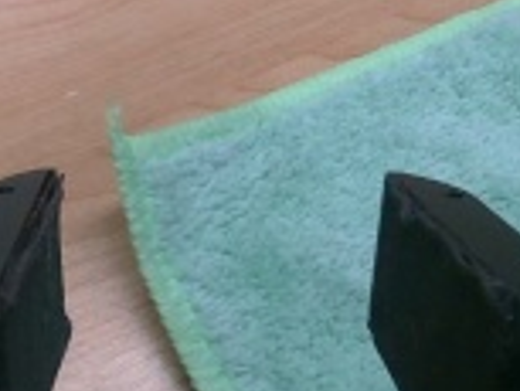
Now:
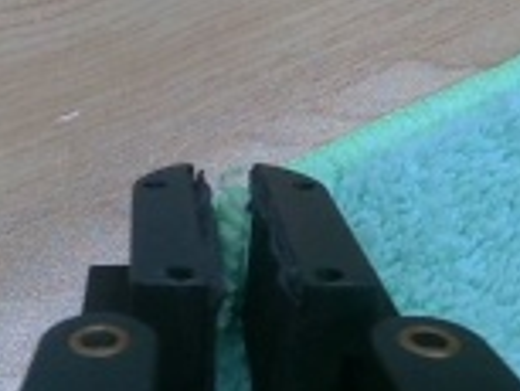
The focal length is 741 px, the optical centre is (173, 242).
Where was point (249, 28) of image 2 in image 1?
[195, 35]
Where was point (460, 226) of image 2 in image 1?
[337, 155]
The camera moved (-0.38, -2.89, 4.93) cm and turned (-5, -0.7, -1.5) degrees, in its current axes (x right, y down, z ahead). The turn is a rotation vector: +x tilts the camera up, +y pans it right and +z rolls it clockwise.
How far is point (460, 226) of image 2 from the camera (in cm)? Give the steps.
Match in image 1: (337, 155)
Lens distortion: small
Without the rotation = (337, 155) rotated by (5, 0.7, 1.5) degrees = (352, 93)
Disparity in y = 93 − 226 = -133 px
Pixels from centre = 93 − 242 = -149 px
Depth = (focal length × move down − pixels from centre × move ahead) ÷ disparity = (741 × (-2.89) − (-149) × 4.93) ÷ (-133) = (-2141.49 − (-734.57)) ÷ (-133) = -1406.92 ÷ (-133) = 10.6 cm
